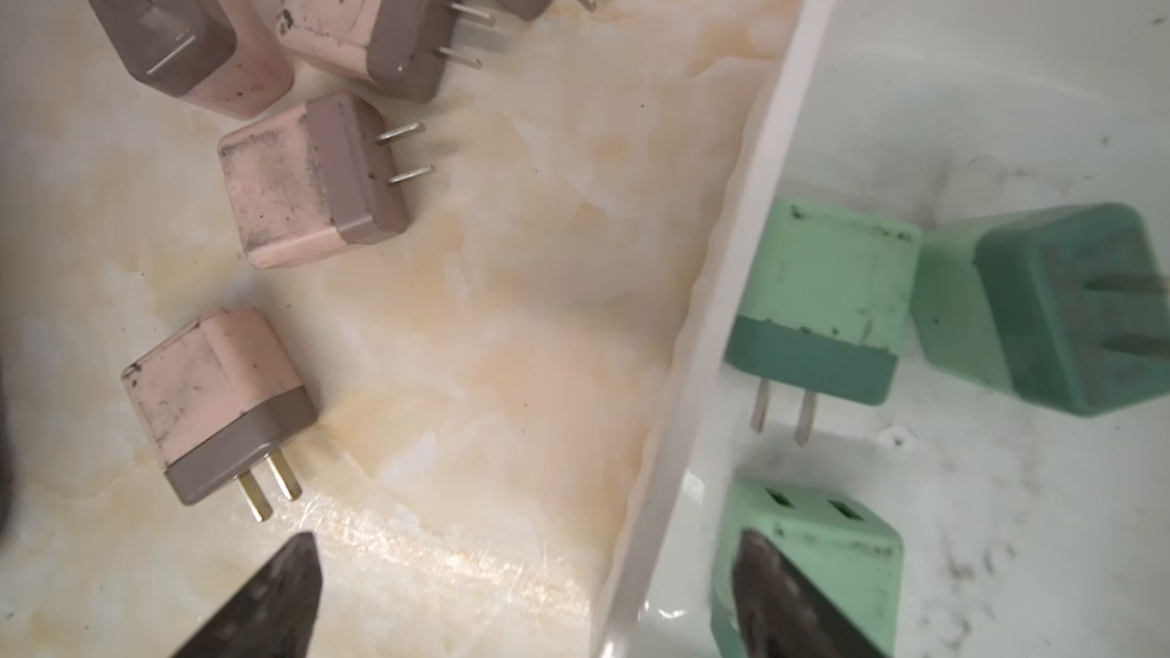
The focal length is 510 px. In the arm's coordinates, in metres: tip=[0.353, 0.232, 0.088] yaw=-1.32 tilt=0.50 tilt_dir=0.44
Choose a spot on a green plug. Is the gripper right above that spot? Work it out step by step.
Green plug: at (1041, 305)
Spot straight below the gripper: (556, 458)
Gap right in the image ~ 0.110 m
Gap up in the image ~ 0.048 m
Image right, in the arm's axes = (cos(yaw), sin(yaw)) = (cos(-1.32), sin(-1.32)) = (0.248, -0.969)
Image up, in the arm's axes = (-sin(yaw), cos(yaw)) = (0.969, 0.248)
Move = gap right * image right + gap up * image up = 0.110 * (0.248, -0.969) + 0.048 * (0.969, 0.248) = (0.074, -0.095) m
New position = tip + move = (0.353, 0.232) + (0.074, -0.095) = (0.427, 0.137) m
Length of the move = sqrt(0.074**2 + (-0.095)**2) = 0.120 m
Lined up (within 0.02 m)? 0.120 >= 0.02, so no
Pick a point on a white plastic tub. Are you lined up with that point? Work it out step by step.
White plastic tub: at (1032, 55)
Spot straight below the gripper: (556, 458)
Gap right in the image ~ 0.143 m
Gap up in the image ~ 0.119 m
Image right, in the arm's axes = (cos(yaw), sin(yaw)) = (cos(-1.32), sin(-1.32)) = (0.248, -0.969)
Image up, in the arm's axes = (-sin(yaw), cos(yaw)) = (0.969, 0.248)
Move = gap right * image right + gap up * image up = 0.143 * (0.248, -0.969) + 0.119 * (0.969, 0.248) = (0.151, -0.109) m
New position = tip + move = (0.353, 0.232) + (0.151, -0.109) = (0.504, 0.123) m
Length of the move = sqrt(0.151**2 + (-0.109)**2) = 0.186 m
Lined up (within 0.02 m)? 0.186 >= 0.02, so no
